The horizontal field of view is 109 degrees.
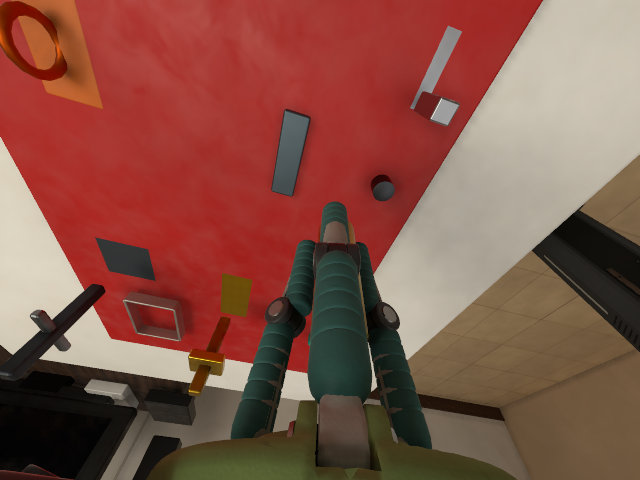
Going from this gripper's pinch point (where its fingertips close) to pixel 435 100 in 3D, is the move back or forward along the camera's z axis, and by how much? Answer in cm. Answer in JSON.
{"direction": "forward", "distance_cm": 5.5}

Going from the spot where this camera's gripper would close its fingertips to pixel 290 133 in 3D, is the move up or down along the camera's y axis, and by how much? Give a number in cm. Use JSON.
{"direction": "up", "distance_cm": 12.5}

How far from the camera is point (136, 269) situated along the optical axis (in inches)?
16.35

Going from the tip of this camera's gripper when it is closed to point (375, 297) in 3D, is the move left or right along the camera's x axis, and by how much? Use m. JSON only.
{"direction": "right", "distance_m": 0.019}

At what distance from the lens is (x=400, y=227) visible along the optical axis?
0.33 m

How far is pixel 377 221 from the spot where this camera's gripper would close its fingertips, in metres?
0.21

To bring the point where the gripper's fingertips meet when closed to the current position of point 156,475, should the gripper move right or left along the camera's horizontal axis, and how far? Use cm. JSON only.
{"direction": "left", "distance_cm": 3.5}

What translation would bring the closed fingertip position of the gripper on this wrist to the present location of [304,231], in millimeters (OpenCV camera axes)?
(-31, -18, 214)

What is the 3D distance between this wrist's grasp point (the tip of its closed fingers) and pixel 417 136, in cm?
20.3

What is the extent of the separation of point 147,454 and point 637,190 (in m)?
2.76

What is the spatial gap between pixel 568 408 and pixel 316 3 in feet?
11.06

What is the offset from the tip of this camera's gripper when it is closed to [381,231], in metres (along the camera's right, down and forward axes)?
(0.084, -0.018, 0.207)

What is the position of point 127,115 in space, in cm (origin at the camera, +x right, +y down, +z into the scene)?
(-21.8, -14.1, 25.9)

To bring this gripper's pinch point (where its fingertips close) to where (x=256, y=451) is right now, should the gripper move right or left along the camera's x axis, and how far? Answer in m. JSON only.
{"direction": "left", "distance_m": 0.016}

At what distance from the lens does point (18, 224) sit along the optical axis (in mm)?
375

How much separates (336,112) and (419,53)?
0.09 meters

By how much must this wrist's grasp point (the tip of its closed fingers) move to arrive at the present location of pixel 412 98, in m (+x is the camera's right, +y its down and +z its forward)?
(0.088, -0.151, 0.105)

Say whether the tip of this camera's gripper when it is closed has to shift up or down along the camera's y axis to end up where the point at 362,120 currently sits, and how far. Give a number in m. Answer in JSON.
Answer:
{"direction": "up", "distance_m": 0.136}

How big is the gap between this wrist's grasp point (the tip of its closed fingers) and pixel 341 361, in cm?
8.8

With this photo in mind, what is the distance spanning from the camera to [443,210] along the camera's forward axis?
1.053 feet
